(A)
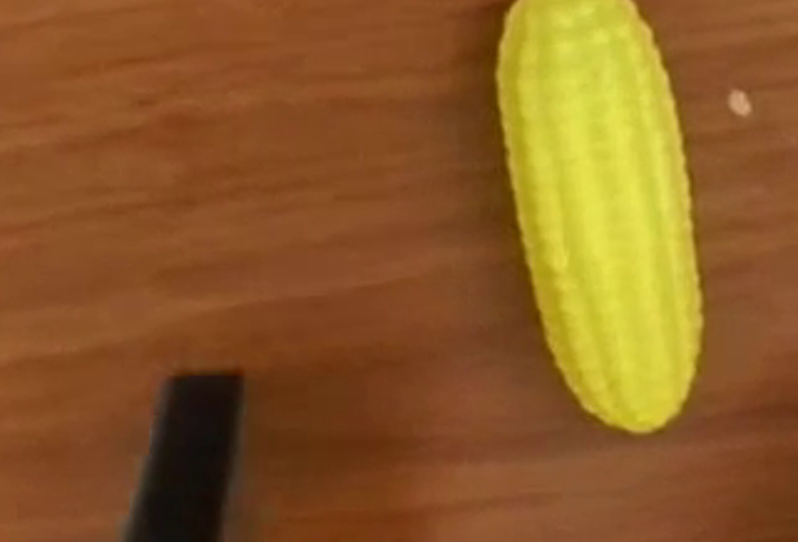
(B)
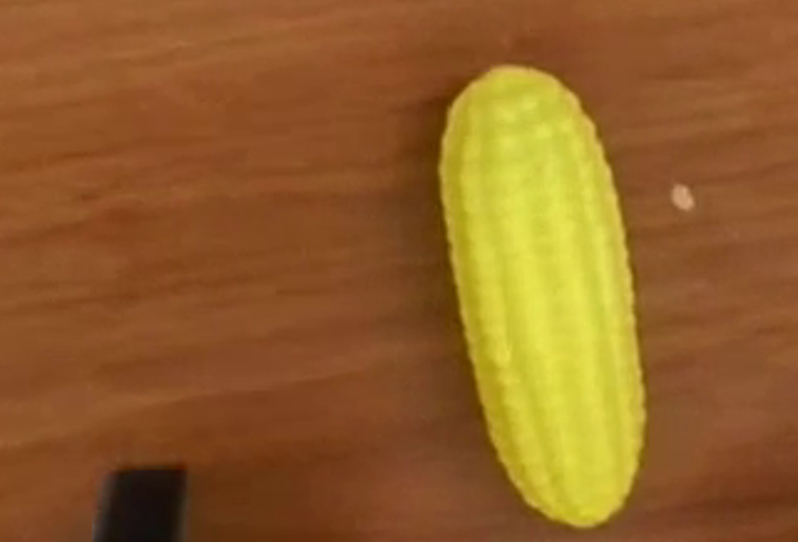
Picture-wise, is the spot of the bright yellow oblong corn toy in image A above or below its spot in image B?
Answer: Above.
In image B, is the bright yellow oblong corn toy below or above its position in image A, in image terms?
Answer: Below.
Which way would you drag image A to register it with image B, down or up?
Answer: Down.
